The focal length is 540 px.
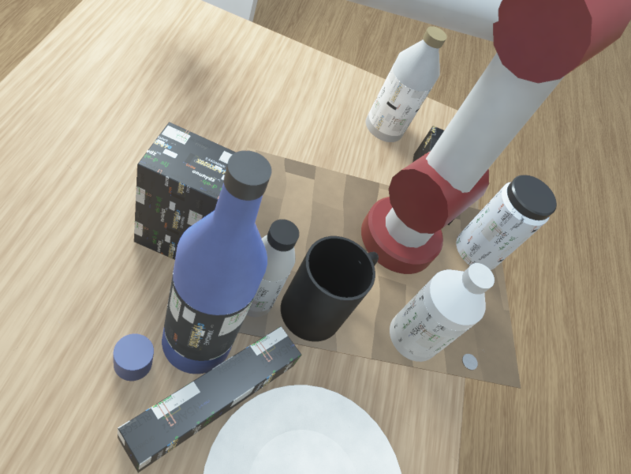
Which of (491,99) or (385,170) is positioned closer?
(491,99)

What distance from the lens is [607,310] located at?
6.163ft

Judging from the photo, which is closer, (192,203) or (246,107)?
(192,203)

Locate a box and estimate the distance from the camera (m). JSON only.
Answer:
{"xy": [206, 399], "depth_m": 0.529}

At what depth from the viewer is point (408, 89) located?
786 mm

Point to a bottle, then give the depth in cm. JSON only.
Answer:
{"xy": [441, 312], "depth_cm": 57.9}

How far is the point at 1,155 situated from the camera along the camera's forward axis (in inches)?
25.73

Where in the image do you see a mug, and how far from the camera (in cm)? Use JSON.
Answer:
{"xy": [336, 276], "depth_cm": 65.2}

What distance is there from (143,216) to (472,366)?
442 millimetres

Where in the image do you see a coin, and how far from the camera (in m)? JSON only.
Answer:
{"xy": [469, 362], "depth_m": 0.686}

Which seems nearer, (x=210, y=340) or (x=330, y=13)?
(x=210, y=340)

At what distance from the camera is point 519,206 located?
67.0cm

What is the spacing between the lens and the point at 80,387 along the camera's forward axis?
538mm

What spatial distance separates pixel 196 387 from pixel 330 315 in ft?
0.515

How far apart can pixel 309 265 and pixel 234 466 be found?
229 mm

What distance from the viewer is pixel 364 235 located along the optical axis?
736 millimetres

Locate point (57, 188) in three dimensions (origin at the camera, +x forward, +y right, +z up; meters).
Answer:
(0.651, -0.313, 0.059)

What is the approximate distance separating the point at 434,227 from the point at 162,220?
312 millimetres

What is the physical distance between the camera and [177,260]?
1.428ft

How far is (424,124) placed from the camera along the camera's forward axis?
0.927 meters

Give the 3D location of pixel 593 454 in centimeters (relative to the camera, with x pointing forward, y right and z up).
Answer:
(154.6, 79.9, -62.5)
